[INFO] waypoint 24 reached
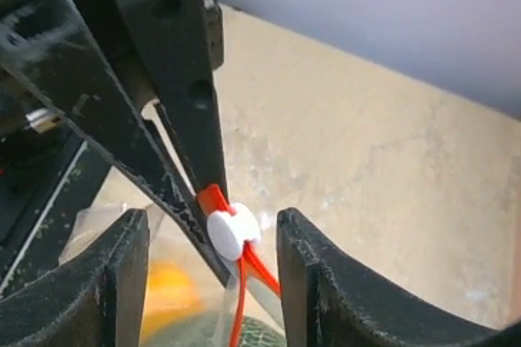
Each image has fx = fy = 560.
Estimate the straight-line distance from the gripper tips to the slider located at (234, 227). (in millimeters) 21
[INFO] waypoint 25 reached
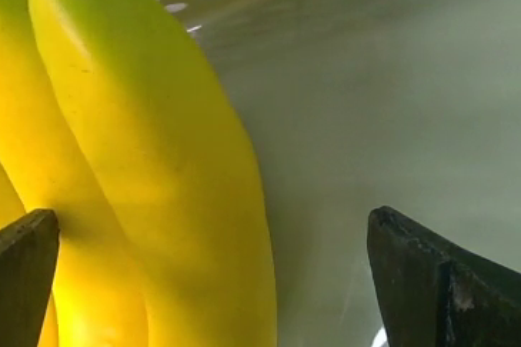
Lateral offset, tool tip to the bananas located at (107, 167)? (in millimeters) 23 left
